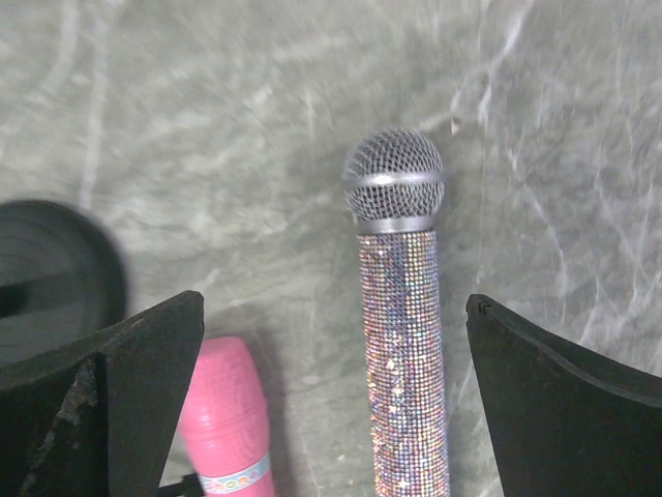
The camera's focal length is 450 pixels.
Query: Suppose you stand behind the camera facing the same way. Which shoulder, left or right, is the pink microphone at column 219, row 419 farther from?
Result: right
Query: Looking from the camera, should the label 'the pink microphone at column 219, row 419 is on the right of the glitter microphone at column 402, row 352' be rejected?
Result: yes
